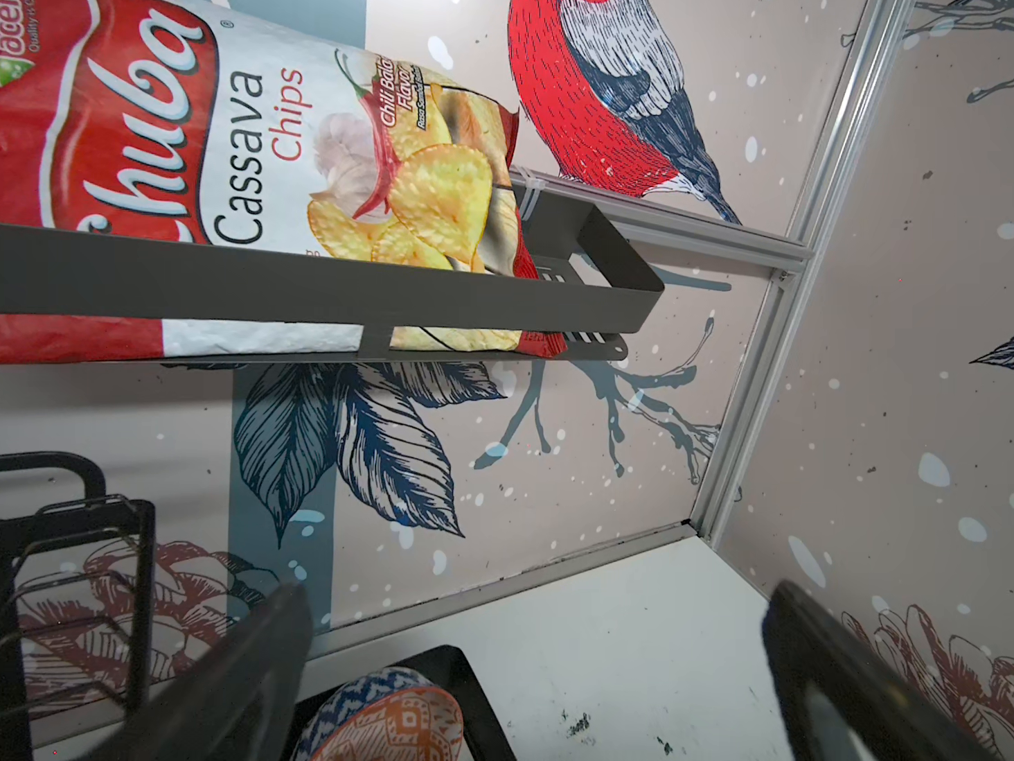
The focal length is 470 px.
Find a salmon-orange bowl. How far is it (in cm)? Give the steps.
Position in the image: (388, 721)
Edge pixels: (316, 713), (462, 713)
Span in pixels = 462 - 316 = 146 px
Physical span ≈ 9.8 cm
Depth = focal length · physical span / span in pixels = 470 · 9.8 / 146 = 31.5 cm
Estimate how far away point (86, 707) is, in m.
0.371
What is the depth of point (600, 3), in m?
0.420
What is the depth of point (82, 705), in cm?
37.2
